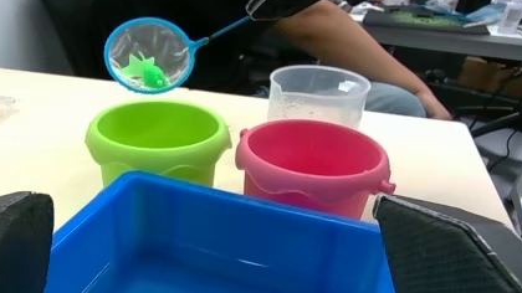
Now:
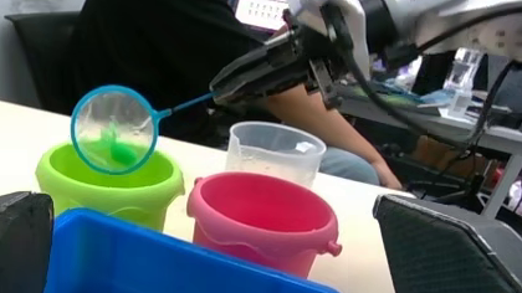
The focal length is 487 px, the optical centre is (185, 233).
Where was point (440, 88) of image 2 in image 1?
[488, 3]
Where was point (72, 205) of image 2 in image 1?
[125, 169]
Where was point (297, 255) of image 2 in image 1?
[350, 197]
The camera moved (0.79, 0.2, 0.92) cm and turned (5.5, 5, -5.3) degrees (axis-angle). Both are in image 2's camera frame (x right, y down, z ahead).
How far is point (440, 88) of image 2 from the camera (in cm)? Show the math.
Match in image 1: (488, 3)
Lens distortion: too large to triangulate
Depth ≈ 126.0 cm
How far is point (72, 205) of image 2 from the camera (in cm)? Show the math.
Match in image 1: (125, 169)
Lens distortion: small
With the camera's turn undone = (125, 169) rotated by (-5.5, -5, 5.3) degrees = (86, 208)
Disparity in x = 86 − 72 = 14 px
Pixels from centre = 86 − 185 = -99 px
Depth = (focal length × move right − pixels from centre × move ahead) / disparity = (487 × 0.79 − (-99) × 0.92) / 14 = (384.73 − (-91.08)) / 14 = 475.81 / 14 = 34.0 cm
